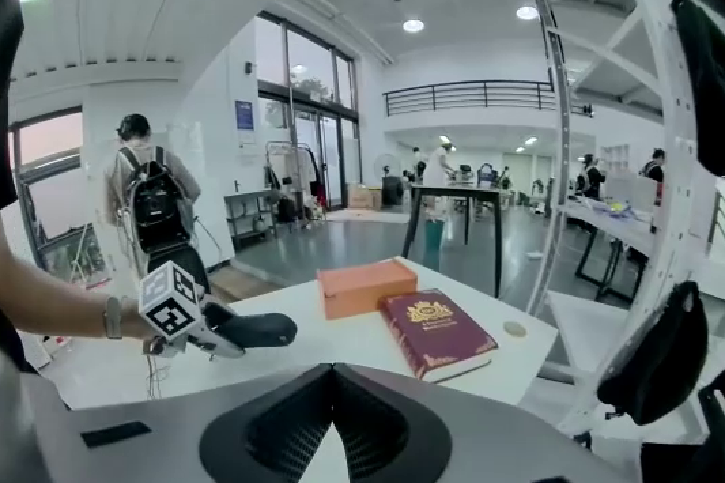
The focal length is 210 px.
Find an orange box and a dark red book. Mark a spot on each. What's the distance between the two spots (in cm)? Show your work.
Orange box: pixel (367, 286), depth ≈ 48.7 cm
Dark red book: pixel (440, 332), depth ≈ 35.9 cm
Difference in the image plane ≈ 14.5 cm
Depth difference = 48.7 − 35.9 = 12.8 cm
Straight-line distance = √(difference in the image plane² + depth difference²) = √(14.5² + 12.8²) = 19.3 cm
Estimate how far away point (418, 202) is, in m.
1.310
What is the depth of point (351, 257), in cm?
224.5
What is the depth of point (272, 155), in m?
3.118
